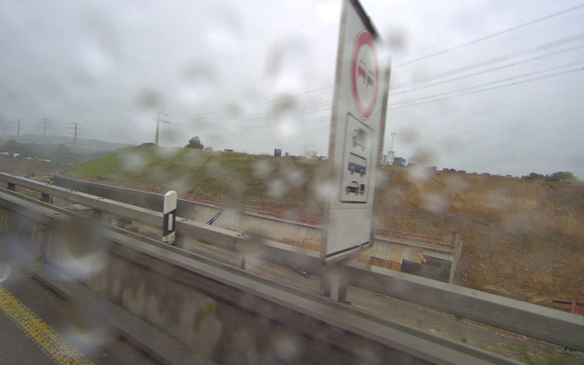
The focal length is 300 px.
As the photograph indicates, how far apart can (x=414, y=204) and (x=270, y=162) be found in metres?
34.6

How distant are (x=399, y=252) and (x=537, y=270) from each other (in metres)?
18.0

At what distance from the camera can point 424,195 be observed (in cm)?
4320

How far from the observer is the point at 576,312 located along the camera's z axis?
26.5 metres

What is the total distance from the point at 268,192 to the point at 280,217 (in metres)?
11.9

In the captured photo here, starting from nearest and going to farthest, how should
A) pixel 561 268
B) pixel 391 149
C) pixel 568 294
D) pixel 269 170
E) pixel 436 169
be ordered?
pixel 391 149 < pixel 568 294 < pixel 561 268 < pixel 436 169 < pixel 269 170

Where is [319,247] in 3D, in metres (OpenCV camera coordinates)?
(3.52, 7.37, 40.79)

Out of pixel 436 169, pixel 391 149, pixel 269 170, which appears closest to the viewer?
pixel 391 149

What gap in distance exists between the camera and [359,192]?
2635 mm

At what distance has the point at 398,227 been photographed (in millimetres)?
38340

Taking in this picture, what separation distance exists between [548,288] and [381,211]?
4394 centimetres

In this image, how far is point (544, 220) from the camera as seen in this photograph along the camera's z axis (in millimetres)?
42545

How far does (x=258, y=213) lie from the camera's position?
47668mm

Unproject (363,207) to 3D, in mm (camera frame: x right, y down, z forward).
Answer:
(658, 154, 2839)

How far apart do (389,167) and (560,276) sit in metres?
45.7

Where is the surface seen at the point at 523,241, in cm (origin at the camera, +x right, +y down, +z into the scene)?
(3117, 668, 4074)

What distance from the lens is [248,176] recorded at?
6463 centimetres

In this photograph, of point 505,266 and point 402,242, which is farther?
point 505,266

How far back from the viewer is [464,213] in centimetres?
4410

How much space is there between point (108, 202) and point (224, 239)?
48721mm

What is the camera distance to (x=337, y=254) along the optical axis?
39.1m

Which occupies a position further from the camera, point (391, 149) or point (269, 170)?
point (269, 170)

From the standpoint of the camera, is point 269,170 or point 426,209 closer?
point 426,209
